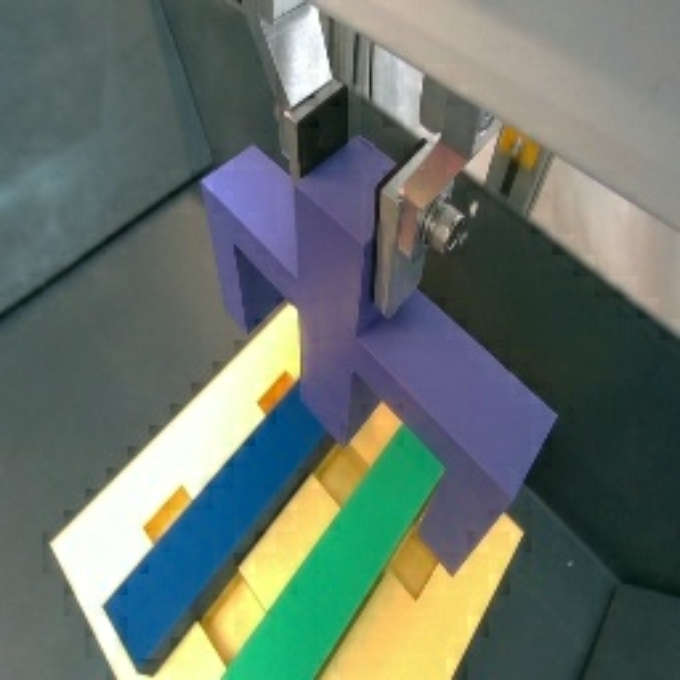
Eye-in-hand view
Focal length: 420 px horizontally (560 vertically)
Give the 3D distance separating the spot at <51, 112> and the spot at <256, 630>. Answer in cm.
Around 44.5 cm, point to point.
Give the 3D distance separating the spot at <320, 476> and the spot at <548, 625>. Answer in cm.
Around 19.5 cm, point to point.
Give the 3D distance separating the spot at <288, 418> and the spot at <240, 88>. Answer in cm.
Around 29.6 cm, point to point.
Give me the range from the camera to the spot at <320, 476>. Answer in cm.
32.2 cm from the camera.
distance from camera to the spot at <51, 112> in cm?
Roughly 43.5 cm.
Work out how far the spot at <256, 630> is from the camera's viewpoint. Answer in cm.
Looks like 23.5 cm.
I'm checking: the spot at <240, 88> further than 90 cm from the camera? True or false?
false
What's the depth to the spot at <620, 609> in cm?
30.9 cm.
